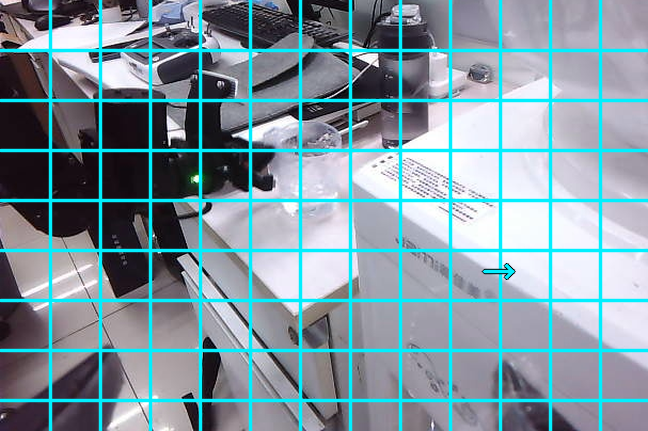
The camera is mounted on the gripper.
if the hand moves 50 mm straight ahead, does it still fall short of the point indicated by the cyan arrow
Yes.
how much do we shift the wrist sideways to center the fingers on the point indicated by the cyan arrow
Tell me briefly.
Something like 82 mm right.
